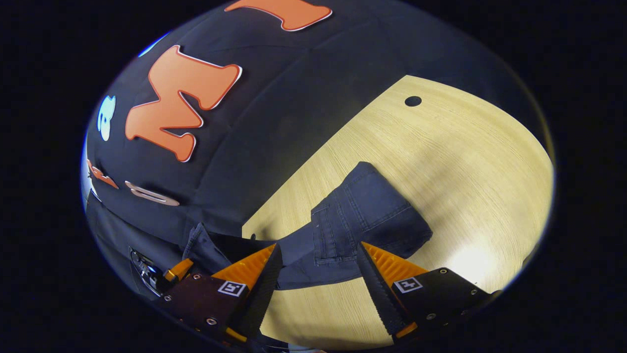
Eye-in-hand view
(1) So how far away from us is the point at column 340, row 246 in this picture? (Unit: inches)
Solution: 11.0 in
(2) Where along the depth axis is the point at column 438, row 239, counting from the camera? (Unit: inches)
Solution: 7.1 in
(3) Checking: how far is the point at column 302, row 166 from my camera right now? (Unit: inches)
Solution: 23.8 in
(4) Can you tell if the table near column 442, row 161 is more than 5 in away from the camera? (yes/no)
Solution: Yes
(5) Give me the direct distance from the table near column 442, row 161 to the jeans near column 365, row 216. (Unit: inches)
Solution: 7.8 in
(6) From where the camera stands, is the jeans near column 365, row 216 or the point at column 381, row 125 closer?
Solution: The jeans near column 365, row 216
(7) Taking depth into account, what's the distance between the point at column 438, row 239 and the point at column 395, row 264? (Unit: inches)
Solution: 6.8 in
